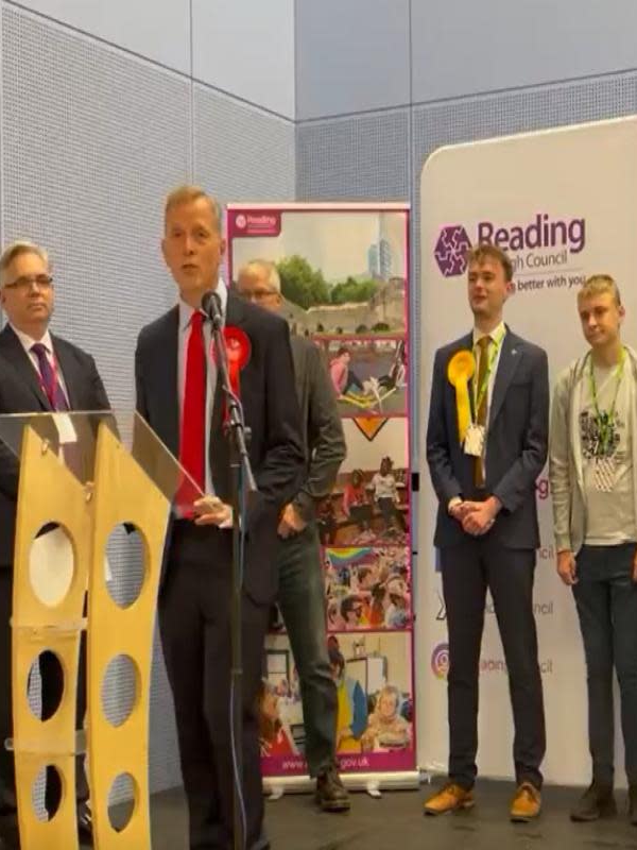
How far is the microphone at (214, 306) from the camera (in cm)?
256.2
